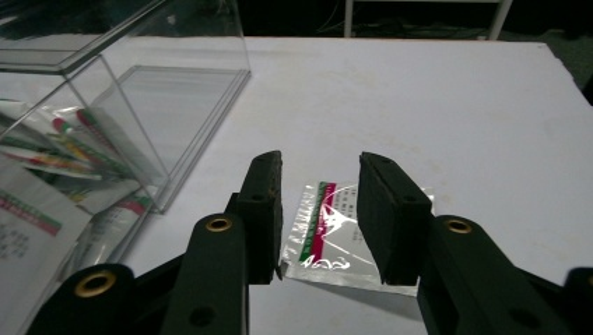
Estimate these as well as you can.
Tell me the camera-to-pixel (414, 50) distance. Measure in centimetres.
Roughly 34.0 cm
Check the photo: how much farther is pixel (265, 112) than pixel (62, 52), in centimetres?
Roughly 13.8 cm
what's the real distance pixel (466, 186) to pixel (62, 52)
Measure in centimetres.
Roughly 24.6 cm
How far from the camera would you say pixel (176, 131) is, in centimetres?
Roughly 21.9 cm
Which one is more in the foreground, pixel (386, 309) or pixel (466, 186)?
Pixel (386, 309)
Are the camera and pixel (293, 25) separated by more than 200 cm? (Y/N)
N
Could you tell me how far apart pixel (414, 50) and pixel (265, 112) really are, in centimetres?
Roughly 19.0 cm
